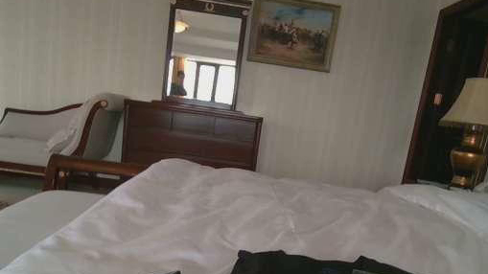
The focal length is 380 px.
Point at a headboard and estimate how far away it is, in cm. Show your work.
Pixel: (161, 129)
Opposite edges: (124, 131), (259, 140)
Size in pixels = √((259 - 124)² + (140 - 131)²) = 135 px
Real size ≈ 112.6 cm
Depth = focal length × real size / size in pixels = 380 × 112.6 / 135 = 316.9 cm
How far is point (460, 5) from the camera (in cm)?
316.6
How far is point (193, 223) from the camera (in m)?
0.847
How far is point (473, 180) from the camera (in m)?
2.502
